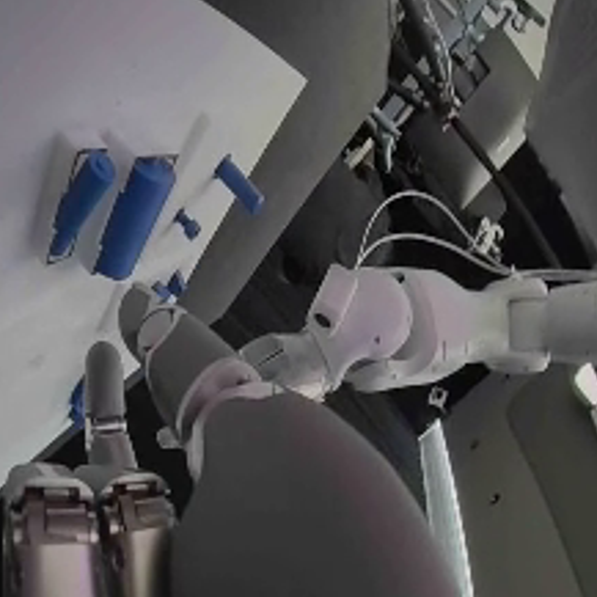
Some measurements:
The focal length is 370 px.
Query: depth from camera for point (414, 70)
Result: approx. 0.981 m
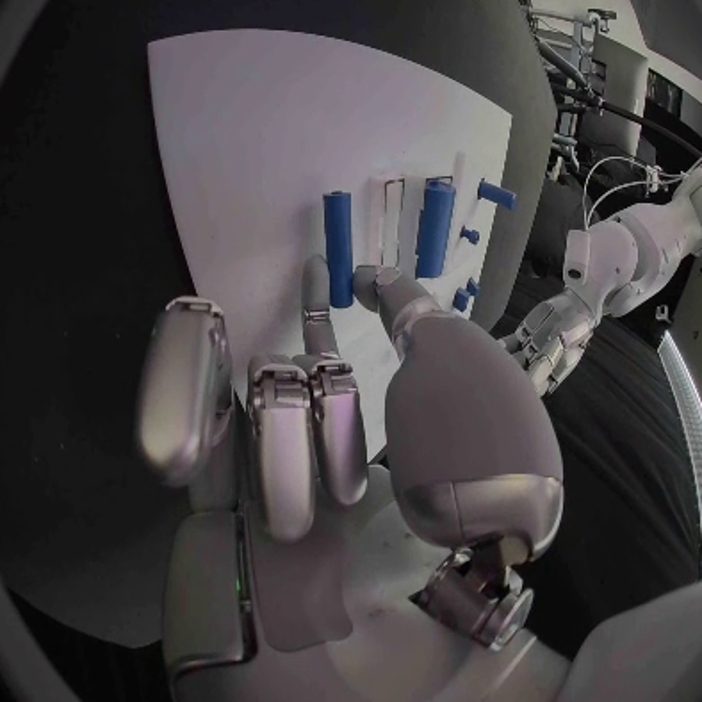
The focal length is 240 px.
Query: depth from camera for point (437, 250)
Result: approx. 0.168 m
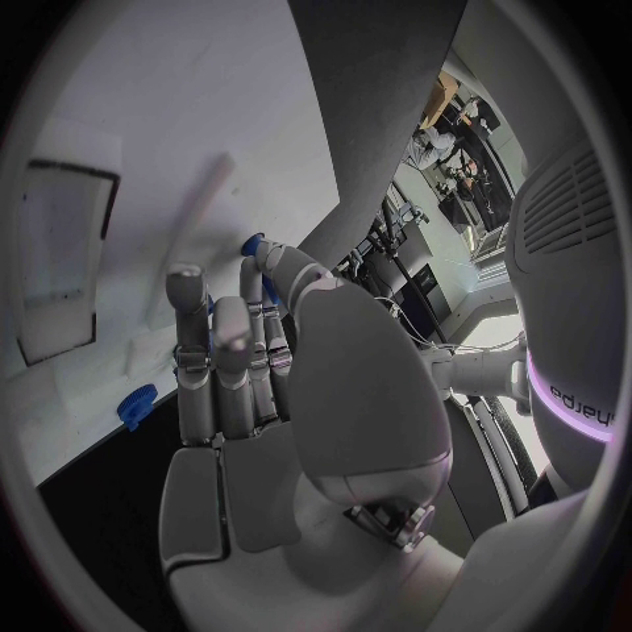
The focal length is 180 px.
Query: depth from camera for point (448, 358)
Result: approx. 0.378 m
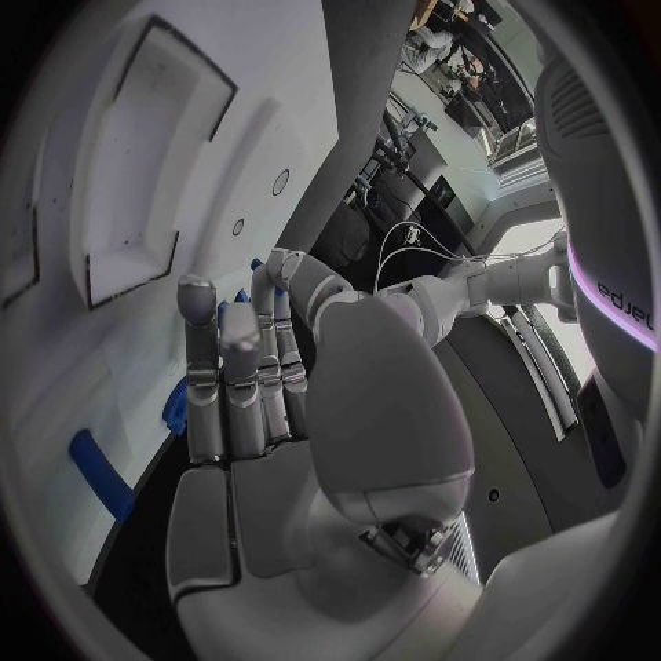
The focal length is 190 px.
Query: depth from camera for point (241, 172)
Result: approx. 0.086 m
